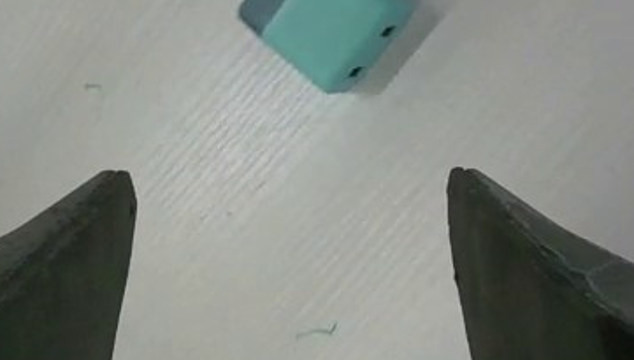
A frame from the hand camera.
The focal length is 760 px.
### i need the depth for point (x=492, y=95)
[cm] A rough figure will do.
26

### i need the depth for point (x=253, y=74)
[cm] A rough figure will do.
29

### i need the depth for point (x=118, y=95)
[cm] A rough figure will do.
31

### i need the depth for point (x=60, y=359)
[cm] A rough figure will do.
11

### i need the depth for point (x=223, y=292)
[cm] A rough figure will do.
30

